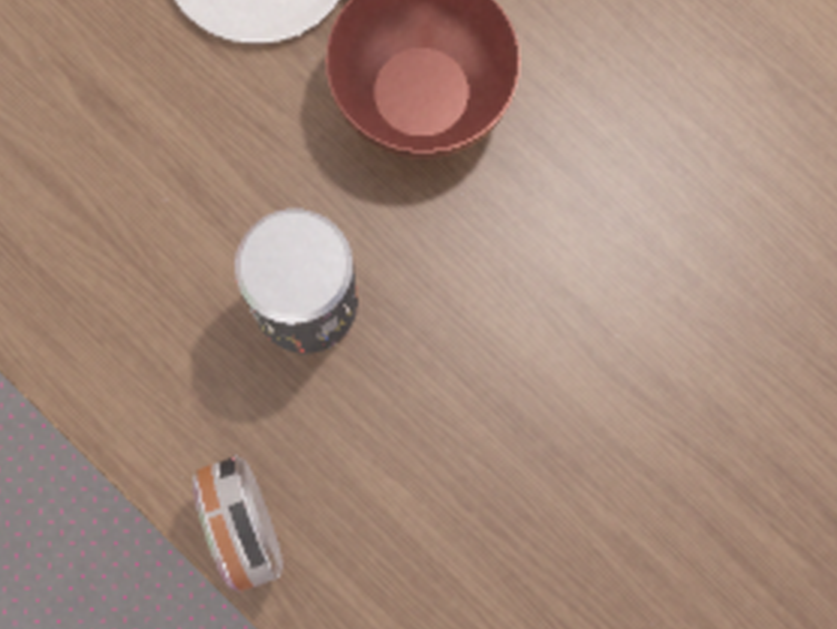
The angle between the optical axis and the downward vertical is 13°.
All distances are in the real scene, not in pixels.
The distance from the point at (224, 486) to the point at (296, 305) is 12.3 cm.
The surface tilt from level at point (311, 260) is 0°.
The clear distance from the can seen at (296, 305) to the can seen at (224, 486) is 8.4 cm.
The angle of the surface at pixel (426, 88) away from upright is 90°.
